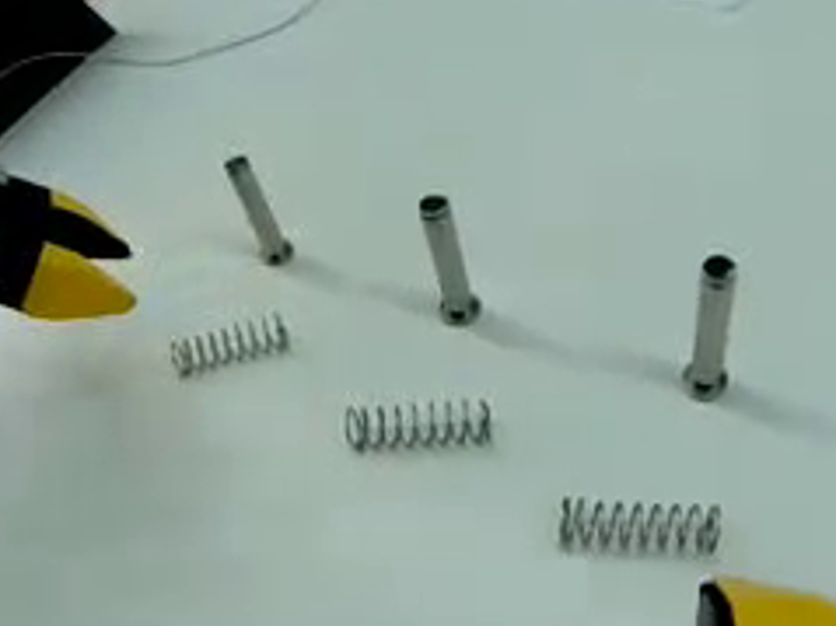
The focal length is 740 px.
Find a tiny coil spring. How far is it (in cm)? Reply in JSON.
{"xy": [435, 424], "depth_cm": 25.6}
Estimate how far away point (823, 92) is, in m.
0.325
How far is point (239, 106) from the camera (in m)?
0.493
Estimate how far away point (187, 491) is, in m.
0.269
